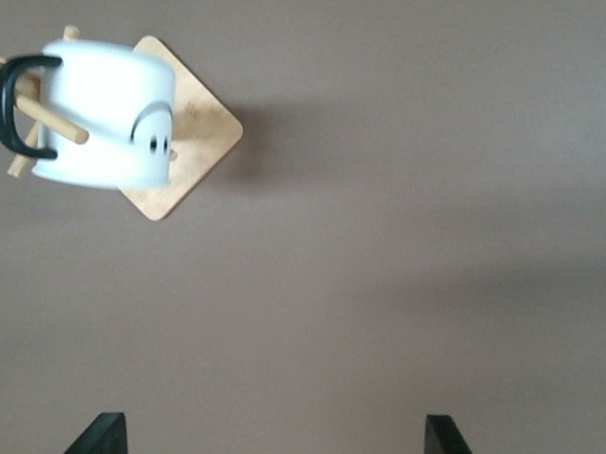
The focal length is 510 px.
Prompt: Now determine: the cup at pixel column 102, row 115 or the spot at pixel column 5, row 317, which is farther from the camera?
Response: The spot at pixel column 5, row 317.

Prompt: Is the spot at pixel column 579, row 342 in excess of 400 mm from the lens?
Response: Yes.

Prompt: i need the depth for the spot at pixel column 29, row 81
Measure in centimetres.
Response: 32.3 cm.

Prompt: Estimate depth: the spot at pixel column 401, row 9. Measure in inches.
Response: 23.1 in.

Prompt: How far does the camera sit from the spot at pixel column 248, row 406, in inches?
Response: 25.1 in.

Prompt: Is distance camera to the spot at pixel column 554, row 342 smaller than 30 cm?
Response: No.

